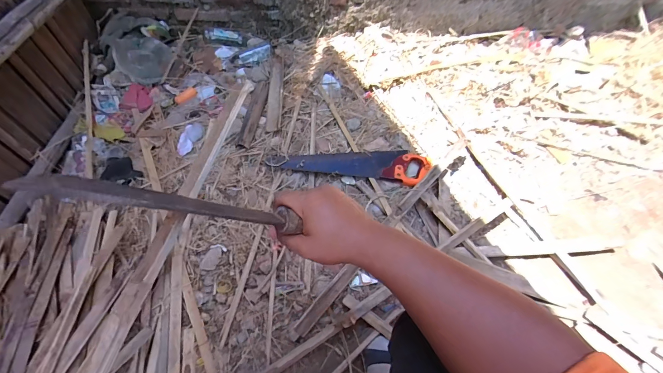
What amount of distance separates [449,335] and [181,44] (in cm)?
136.8

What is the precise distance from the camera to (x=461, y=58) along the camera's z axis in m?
1.316

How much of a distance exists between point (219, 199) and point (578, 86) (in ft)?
4.602

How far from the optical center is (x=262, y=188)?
930mm

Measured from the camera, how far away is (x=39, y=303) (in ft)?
2.184

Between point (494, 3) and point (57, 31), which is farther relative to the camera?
point (494, 3)

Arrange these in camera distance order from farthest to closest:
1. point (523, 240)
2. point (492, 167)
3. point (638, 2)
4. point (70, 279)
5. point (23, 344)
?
point (638, 2)
point (492, 167)
point (523, 240)
point (70, 279)
point (23, 344)

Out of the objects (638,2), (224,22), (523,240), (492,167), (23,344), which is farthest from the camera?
(638,2)

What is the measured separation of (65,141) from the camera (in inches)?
38.78

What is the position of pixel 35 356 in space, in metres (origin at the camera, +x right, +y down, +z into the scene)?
(-0.580, 0.333, 0.609)

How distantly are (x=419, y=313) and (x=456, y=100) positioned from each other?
39.58 inches

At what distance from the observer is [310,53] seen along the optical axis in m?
1.268

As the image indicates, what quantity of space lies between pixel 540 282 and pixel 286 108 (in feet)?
3.034

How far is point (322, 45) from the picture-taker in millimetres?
1301

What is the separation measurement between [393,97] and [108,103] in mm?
1004

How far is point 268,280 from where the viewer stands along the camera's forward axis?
77.6 cm

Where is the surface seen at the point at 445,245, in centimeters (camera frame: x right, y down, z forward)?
(29.7, 15.2, 80.6)

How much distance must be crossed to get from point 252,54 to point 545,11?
136.4 cm

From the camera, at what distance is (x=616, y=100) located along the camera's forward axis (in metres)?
1.239

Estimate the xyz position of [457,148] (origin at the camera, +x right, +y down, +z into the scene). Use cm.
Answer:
(37.3, -11.3, 91.8)

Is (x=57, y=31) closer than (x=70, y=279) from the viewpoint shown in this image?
No

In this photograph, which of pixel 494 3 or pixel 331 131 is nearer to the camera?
pixel 331 131

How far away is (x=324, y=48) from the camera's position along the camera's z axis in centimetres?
128.6
